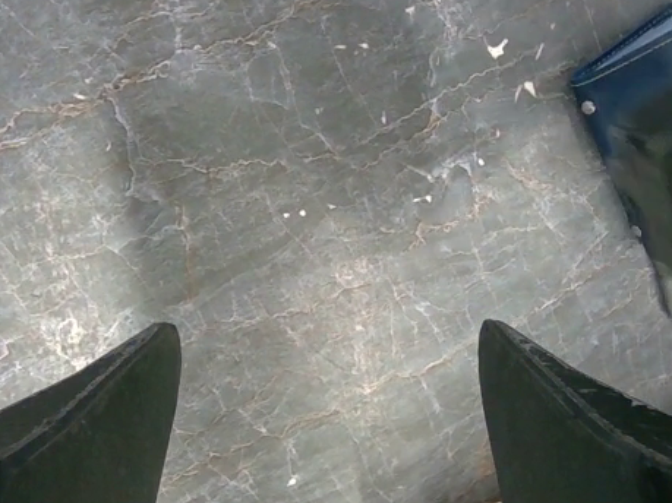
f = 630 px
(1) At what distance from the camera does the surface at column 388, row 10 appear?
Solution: About 10.8 inches from the camera.
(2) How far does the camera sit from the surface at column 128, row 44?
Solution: About 9.8 inches from the camera.
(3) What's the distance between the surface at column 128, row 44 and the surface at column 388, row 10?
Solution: The distance is about 4.3 inches.
